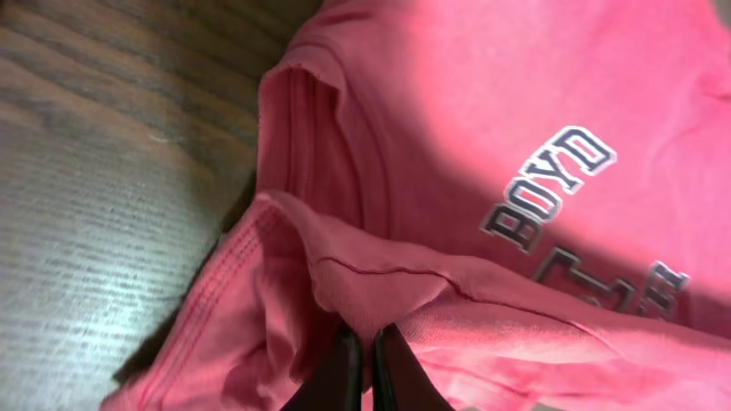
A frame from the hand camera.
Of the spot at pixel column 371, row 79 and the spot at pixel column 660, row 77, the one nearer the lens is the spot at pixel column 371, row 79.
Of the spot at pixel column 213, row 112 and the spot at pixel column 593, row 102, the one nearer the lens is the spot at pixel column 213, row 112.
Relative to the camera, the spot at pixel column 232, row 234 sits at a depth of 148mm.
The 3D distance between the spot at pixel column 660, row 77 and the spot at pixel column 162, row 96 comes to 259mm.
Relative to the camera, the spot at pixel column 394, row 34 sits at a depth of 158mm.
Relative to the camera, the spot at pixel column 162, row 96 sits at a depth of 141mm.
